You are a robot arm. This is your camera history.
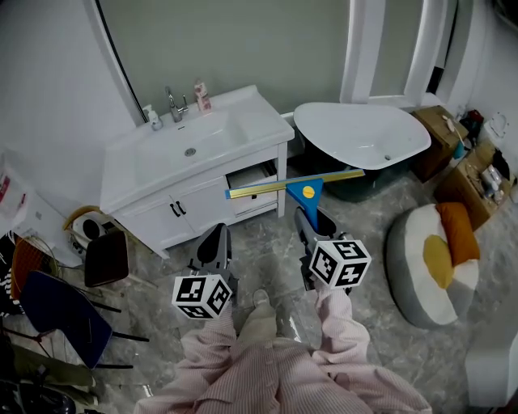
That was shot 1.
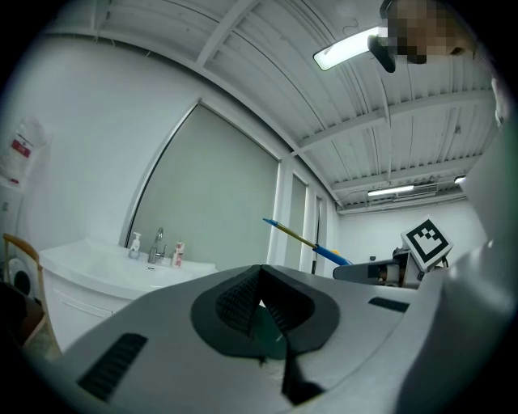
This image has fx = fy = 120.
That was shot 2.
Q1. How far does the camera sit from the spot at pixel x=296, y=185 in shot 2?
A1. About 2.36 meters

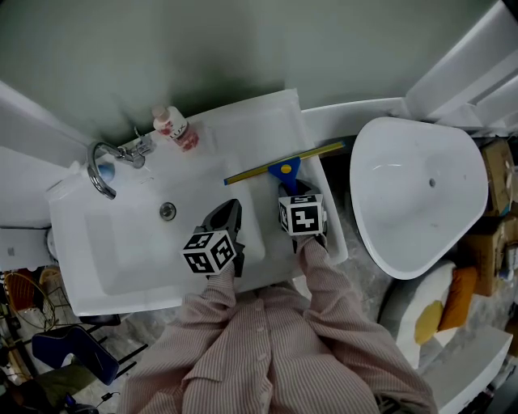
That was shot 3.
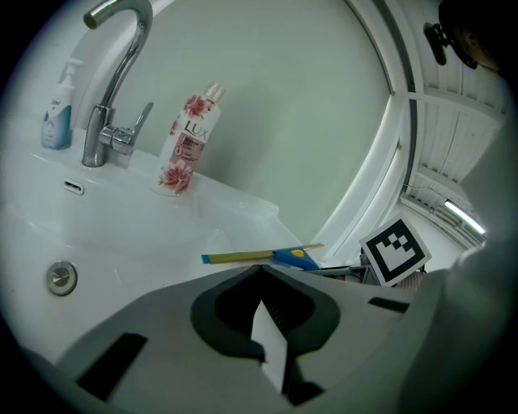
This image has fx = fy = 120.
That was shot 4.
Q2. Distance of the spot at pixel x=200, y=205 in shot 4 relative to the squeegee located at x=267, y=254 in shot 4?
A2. About 0.18 meters

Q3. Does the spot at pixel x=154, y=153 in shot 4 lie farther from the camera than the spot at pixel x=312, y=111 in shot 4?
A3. No

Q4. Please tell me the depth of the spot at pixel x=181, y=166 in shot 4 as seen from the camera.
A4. About 0.18 meters

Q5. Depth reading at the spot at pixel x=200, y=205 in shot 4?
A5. About 0.26 meters

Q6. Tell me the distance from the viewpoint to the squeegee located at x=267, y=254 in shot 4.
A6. About 0.21 meters

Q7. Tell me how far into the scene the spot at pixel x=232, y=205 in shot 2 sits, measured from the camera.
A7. About 1.36 meters

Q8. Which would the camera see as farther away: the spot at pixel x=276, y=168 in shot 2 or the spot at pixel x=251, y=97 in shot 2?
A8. The spot at pixel x=276, y=168 in shot 2

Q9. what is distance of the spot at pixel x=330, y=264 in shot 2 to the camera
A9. About 2.78 meters

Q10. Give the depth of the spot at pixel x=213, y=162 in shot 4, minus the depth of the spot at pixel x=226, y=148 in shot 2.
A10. -1.00 meters

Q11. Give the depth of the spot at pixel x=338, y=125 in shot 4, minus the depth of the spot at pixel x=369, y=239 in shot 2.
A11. -2.37 meters

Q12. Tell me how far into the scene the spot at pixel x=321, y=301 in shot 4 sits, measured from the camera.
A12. About 0.05 meters

